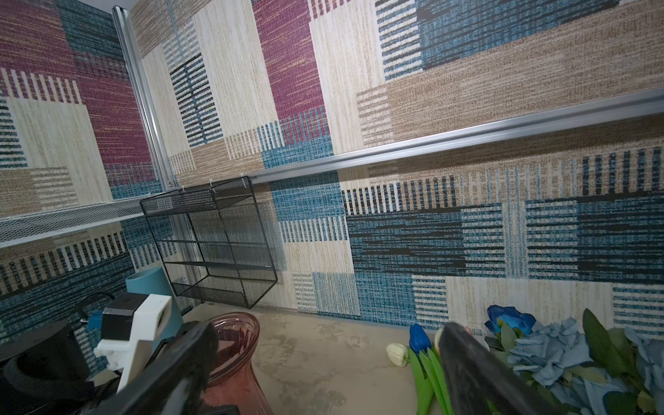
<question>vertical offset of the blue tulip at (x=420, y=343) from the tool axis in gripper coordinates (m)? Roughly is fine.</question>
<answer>down by 0.30</answer>
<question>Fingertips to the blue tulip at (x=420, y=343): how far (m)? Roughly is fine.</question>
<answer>0.40</answer>
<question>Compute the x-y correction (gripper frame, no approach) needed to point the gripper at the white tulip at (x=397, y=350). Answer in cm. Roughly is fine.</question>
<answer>right by 13 and down by 34</answer>
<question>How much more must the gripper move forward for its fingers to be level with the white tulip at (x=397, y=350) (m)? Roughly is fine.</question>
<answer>0.21</answer>
